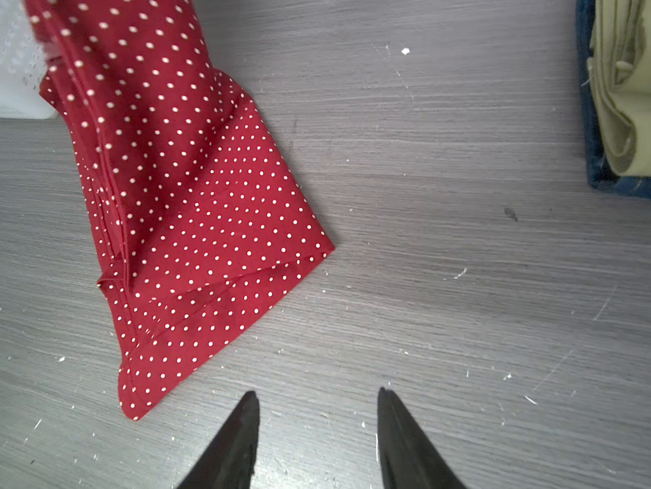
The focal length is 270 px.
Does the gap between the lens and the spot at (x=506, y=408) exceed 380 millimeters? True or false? false
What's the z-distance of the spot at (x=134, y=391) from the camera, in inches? That's 9.5 inches.
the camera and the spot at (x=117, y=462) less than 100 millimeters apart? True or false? false
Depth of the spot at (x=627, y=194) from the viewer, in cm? That's 19.5 centimeters.
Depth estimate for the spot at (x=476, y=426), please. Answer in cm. The camera is 19.1 centimeters from the spot at (x=476, y=426).
